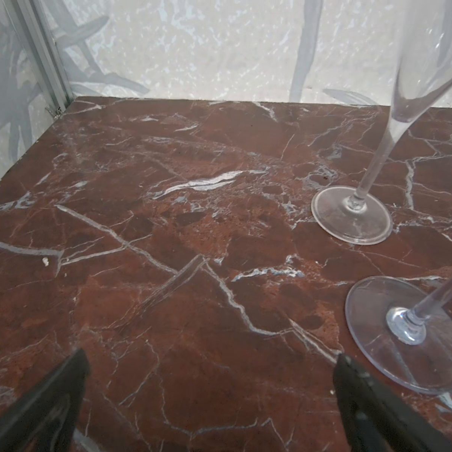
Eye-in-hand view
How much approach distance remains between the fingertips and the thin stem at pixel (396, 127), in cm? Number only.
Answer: 12.0
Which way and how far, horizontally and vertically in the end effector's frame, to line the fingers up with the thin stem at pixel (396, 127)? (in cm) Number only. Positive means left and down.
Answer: [-13.1, -6.6]
